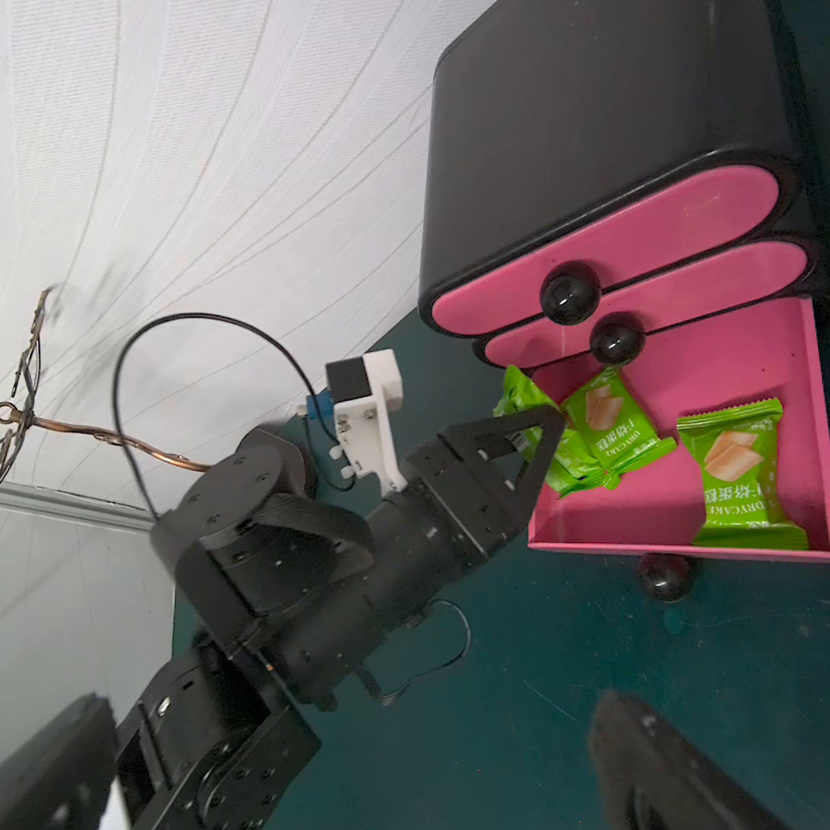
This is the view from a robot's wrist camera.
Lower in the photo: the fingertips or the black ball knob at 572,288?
The fingertips
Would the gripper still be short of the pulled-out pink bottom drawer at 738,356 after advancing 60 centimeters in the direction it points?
No
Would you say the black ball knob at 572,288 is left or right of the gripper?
Right
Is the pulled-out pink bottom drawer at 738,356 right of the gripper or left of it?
Right
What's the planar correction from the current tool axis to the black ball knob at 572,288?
Right 12.0 centimeters and up 3.6 centimeters
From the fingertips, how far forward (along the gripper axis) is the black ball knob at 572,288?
Roughly 21.3 centimeters
